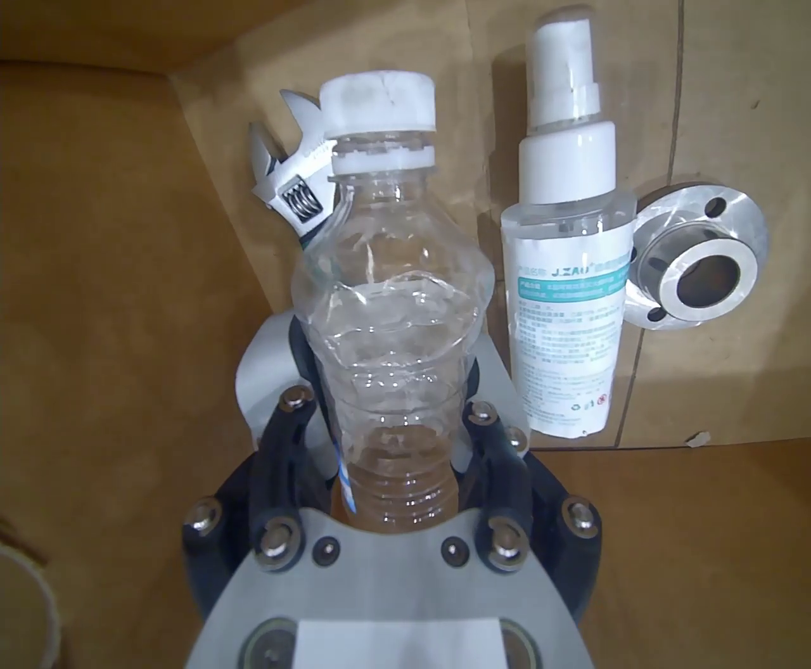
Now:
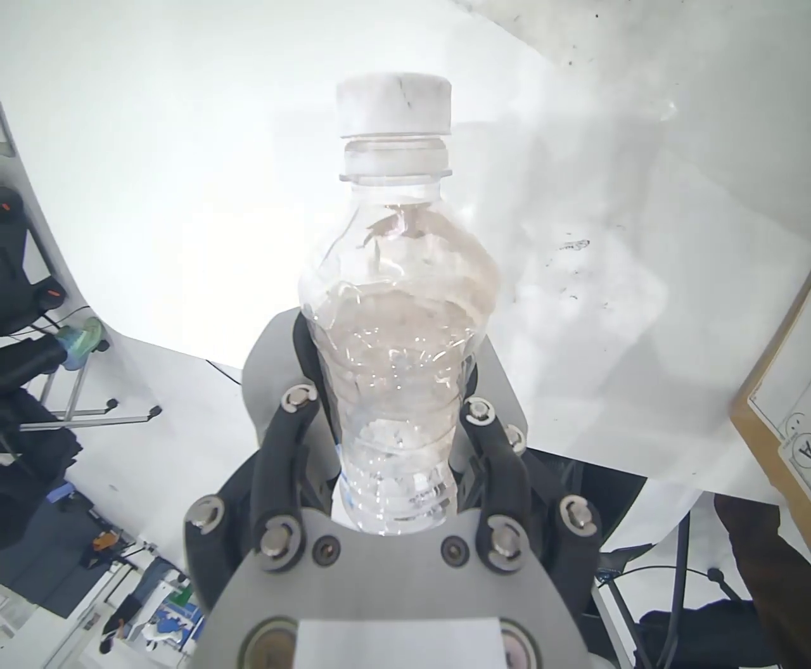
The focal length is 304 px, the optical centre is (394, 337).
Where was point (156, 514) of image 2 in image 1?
hidden
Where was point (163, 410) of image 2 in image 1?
hidden
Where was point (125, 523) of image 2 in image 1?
hidden
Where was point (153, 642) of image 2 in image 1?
out of view
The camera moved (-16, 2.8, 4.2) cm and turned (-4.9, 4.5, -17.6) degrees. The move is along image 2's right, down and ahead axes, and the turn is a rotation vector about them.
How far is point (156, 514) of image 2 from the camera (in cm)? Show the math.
In image 1: hidden, so can't triangulate
Depth ≈ 274.8 cm
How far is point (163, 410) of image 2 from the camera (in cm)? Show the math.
In image 1: hidden, so can't triangulate
Depth ≈ 171.4 cm
